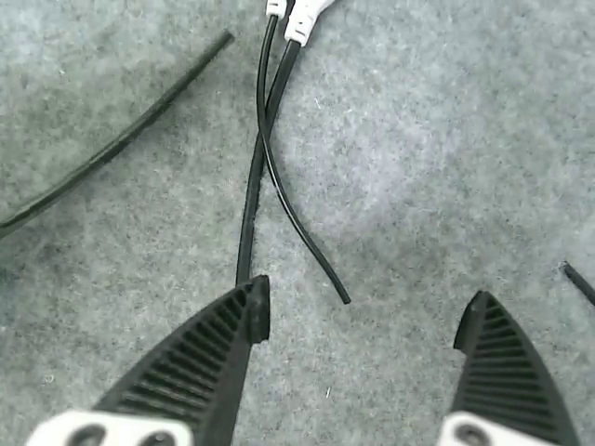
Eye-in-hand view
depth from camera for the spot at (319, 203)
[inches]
around 7.3 inches

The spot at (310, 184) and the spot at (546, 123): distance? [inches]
around 4.5 inches

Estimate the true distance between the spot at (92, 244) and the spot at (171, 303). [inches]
around 1.6 inches

